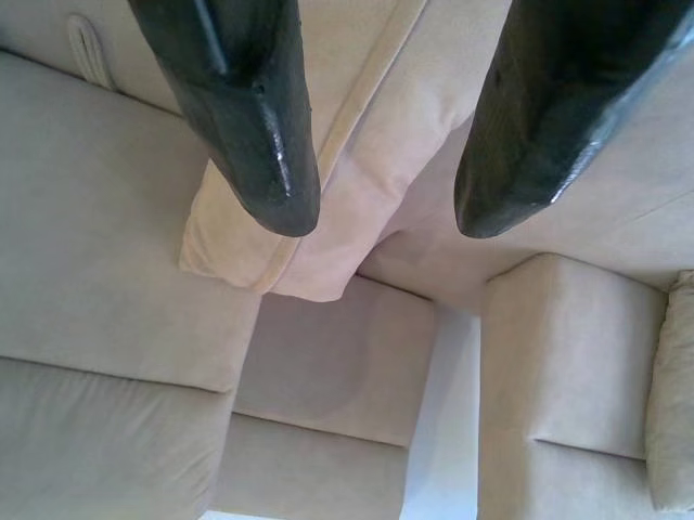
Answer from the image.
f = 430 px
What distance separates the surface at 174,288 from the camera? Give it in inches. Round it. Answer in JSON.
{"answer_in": 25}
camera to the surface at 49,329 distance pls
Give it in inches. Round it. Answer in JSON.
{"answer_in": 23}
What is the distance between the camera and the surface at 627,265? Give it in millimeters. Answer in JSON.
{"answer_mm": 945}
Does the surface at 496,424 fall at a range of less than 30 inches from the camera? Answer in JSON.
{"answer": false}
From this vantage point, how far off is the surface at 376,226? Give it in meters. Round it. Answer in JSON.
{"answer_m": 0.60}
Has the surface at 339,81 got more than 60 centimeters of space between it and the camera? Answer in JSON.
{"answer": false}
